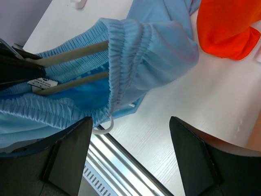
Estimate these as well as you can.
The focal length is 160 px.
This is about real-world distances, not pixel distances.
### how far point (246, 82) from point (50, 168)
about 0.388 m

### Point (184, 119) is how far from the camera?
about 0.368 m

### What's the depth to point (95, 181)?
about 0.426 m

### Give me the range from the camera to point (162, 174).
about 0.373 m

